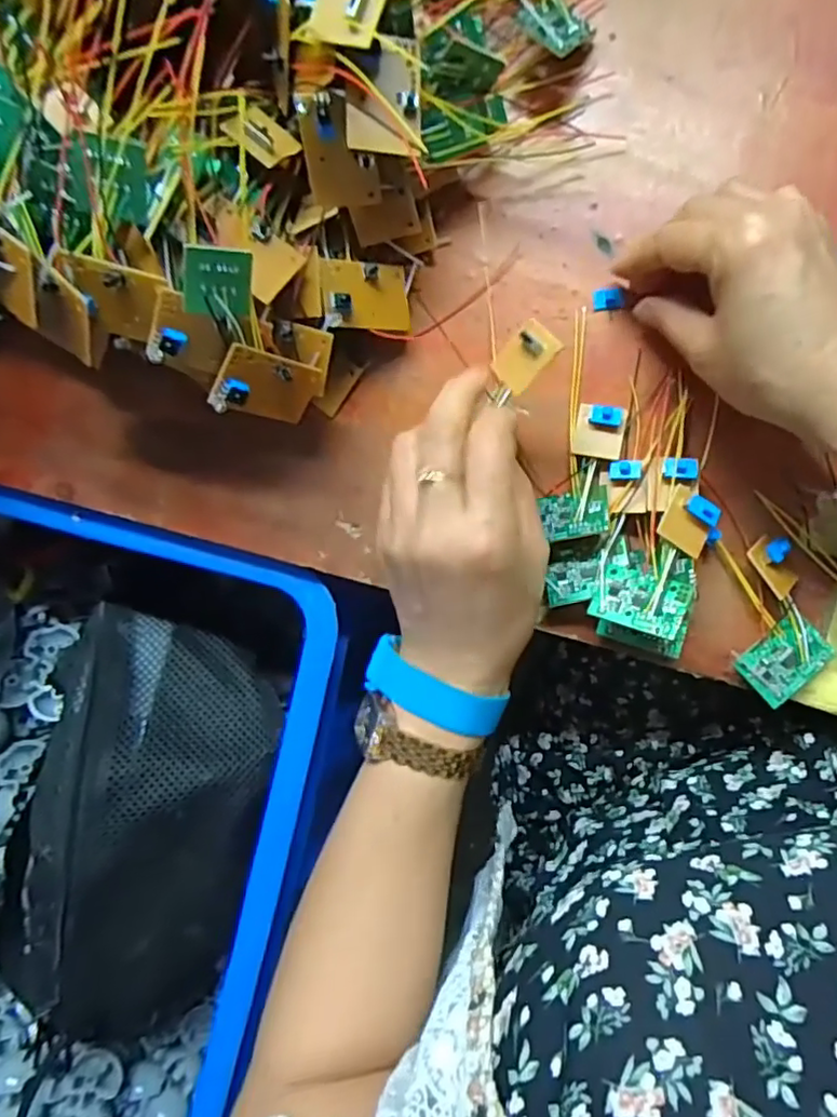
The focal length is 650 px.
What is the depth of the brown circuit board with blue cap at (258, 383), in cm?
29.6
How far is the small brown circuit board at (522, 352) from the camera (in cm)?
28.7
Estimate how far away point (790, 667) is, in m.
0.329
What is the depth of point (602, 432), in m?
0.330
